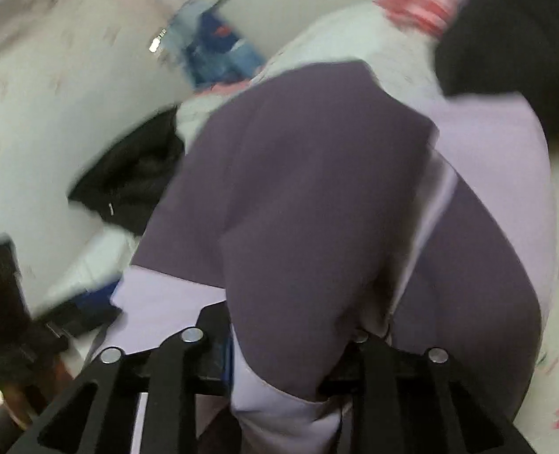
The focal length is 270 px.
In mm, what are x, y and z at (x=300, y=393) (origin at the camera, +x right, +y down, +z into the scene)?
(6, 47, 66)

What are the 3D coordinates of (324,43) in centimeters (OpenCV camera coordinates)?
(13.4, -53.0, 64.6)

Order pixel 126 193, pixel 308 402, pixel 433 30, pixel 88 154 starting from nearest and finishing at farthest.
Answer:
pixel 308 402, pixel 433 30, pixel 126 193, pixel 88 154

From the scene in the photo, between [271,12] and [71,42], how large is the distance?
45.69 inches

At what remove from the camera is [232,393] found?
68 mm

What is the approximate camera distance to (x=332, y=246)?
74 mm

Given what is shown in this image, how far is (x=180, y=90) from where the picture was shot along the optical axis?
1.312 metres

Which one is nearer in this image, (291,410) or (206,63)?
(291,410)

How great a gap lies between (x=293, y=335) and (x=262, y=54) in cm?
121.2

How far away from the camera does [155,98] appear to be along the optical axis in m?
1.329

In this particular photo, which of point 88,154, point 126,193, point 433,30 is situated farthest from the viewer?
point 88,154

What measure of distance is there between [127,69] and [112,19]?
1.165 ft

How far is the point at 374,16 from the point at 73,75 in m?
1.435

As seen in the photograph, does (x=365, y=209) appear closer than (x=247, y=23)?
Yes

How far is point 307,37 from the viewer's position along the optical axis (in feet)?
2.561

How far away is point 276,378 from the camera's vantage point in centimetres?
6.7

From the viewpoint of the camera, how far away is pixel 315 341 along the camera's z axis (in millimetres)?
69

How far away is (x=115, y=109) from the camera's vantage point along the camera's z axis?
3.768 feet

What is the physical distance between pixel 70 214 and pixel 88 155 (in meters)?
0.305

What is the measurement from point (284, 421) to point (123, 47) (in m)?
1.755

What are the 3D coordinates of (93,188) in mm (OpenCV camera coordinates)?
(-692, -136, 827)

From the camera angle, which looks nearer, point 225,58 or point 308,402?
point 308,402

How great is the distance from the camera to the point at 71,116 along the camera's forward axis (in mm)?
961
